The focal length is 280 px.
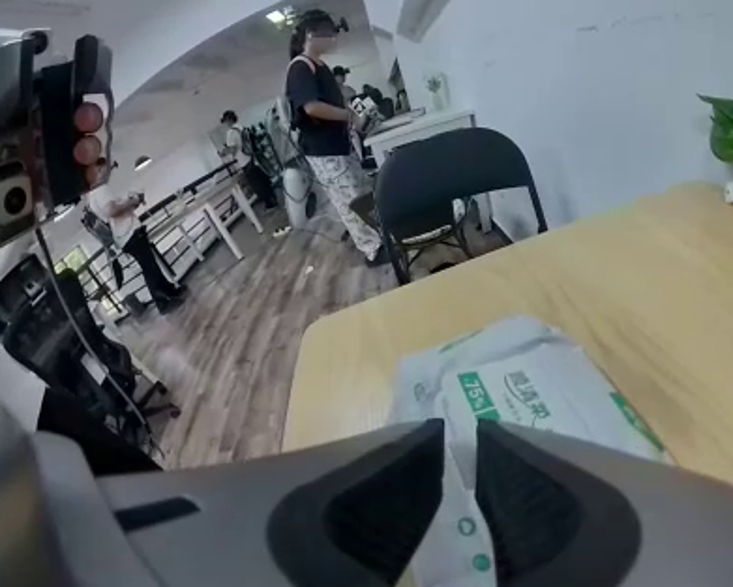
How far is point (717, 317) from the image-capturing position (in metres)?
0.109

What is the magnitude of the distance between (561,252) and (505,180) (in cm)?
54.0

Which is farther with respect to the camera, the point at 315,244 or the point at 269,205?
the point at 269,205

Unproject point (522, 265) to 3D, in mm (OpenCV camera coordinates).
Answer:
(163, -30, 268)

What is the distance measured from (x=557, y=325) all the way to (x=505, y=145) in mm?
682

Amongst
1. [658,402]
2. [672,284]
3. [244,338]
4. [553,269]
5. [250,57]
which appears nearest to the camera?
[658,402]

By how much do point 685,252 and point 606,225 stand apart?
0.328 feet

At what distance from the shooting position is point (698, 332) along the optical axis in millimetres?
115

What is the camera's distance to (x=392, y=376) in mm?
242

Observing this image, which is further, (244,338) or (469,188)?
(244,338)

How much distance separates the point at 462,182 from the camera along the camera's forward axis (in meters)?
0.719

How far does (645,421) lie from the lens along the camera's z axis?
0.108 meters

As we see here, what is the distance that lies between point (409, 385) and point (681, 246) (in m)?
0.308

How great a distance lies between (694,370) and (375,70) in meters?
5.668

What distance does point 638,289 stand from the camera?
17.1 centimetres

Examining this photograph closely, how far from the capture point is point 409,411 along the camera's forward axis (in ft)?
0.534

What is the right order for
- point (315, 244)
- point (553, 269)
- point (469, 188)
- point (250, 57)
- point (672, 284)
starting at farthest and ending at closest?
point (250, 57) > point (315, 244) > point (469, 188) > point (553, 269) > point (672, 284)

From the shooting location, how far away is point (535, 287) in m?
0.236

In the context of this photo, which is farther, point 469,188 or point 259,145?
point 259,145

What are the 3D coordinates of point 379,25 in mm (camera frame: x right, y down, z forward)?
(-71, -2501, 2115)

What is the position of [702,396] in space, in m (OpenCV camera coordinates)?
(0.201, 0.072, 0.091)

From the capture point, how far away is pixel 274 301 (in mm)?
2228

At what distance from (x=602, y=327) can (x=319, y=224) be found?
10.740 feet
